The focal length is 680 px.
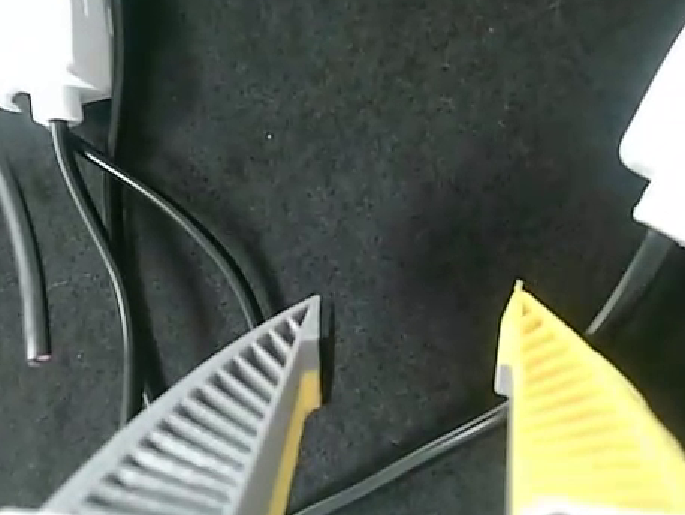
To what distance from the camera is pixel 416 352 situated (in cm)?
14.2

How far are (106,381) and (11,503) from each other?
0.154 feet

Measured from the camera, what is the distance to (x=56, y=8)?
145 millimetres

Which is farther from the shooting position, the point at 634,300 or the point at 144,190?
the point at 144,190

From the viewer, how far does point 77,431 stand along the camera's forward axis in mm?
176

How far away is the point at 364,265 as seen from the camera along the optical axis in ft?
0.475

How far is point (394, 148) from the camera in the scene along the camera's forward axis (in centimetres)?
14.0

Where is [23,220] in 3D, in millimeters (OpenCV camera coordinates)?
(-66, -8, 144)

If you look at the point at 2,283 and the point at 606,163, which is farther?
the point at 2,283

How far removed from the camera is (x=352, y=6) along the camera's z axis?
0.141 m

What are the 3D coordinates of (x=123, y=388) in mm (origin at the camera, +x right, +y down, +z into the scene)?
(-53, 31, 169)

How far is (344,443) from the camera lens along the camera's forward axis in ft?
0.491

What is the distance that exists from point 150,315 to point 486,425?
0.270 ft

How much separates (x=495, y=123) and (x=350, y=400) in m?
0.066

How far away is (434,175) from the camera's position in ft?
0.451

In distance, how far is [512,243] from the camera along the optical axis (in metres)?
0.133

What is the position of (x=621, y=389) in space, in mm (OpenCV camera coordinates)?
(40, 19, 99)

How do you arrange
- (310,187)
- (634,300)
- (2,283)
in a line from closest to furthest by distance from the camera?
(634,300) < (310,187) < (2,283)

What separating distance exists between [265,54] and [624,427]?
104 millimetres

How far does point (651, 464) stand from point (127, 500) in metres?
0.064

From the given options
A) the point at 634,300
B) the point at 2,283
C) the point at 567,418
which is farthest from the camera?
the point at 2,283

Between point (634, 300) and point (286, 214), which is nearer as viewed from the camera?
point (634, 300)

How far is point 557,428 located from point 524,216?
0.159 ft
